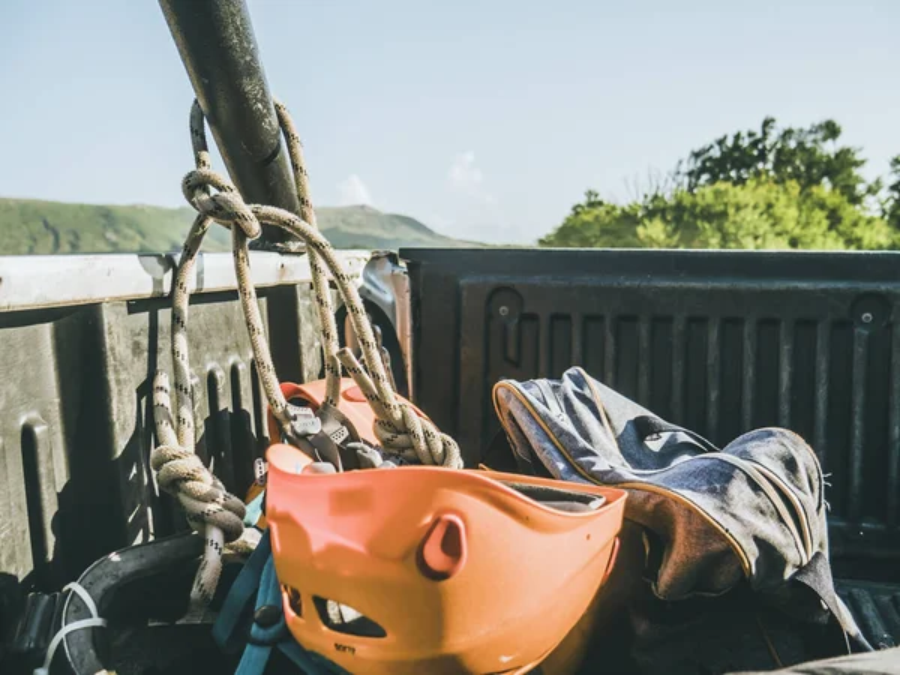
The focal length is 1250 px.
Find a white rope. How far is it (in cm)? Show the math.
Location: (294, 425)
Edges: (209, 600), (276, 105)
Apparent size = √((276 - 209)² + (600 - 105)²) = 500 px
Real size ≈ 42.1 cm
Distance = focal length · real size / apparent size = 1250 · 42.1 / 500 = 105.2 cm
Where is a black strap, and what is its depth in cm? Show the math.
Location: (828, 597)
Edges: (809, 561), (861, 650)
Apparent size = √((861 - 809)² + (650 - 561)²) = 103 px
Real size ≈ 7.7 cm
Distance = focal length · real size / apparent size = 1250 · 7.7 / 103 = 93.4 cm
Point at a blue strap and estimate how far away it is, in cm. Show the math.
Location: (240, 597)
Edges: (221, 648), (267, 530)
Apparent size = √((267 - 221)² + (648 - 530)²) = 127 px
Real size ≈ 9.4 cm
Distance = focal length · real size / apparent size = 1250 · 9.4 / 127 = 92.5 cm
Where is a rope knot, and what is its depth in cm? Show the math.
Location: (191, 476)
Edges: (156, 375), (230, 542)
Apparent size = √((230 - 156)² + (542 - 375)²) = 183 px
Real size ≈ 14.1 cm
Distance = focal length · real size / apparent size = 1250 · 14.1 / 183 = 96.3 cm
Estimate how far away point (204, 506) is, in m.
0.955
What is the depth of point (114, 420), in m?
0.980
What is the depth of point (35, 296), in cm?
89.2
